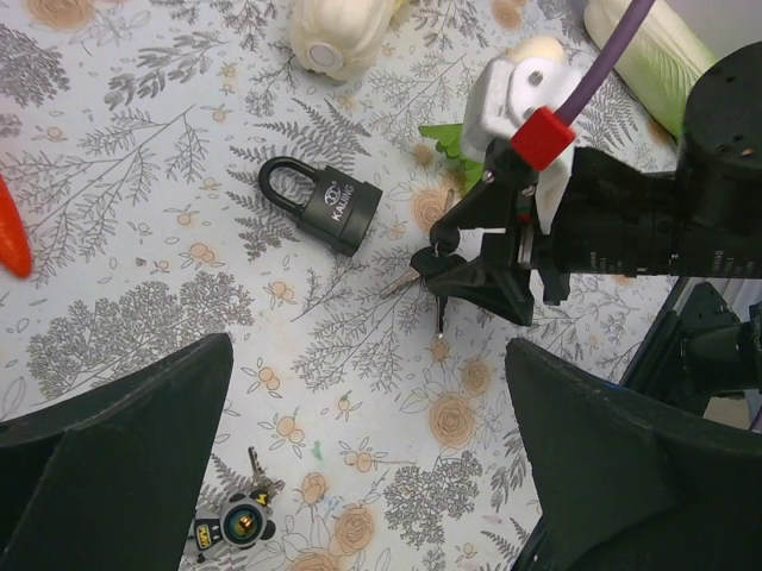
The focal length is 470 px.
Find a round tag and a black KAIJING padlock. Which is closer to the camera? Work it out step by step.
Round tag: pixel (239, 524), depth: about 26.6 cm
Black KAIJING padlock: pixel (323, 206), depth: about 33.4 cm
Compare the depths: 26.6 < 33.4
Answer: round tag
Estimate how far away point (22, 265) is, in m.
0.265
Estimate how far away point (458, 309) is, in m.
0.387
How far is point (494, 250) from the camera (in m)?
0.244
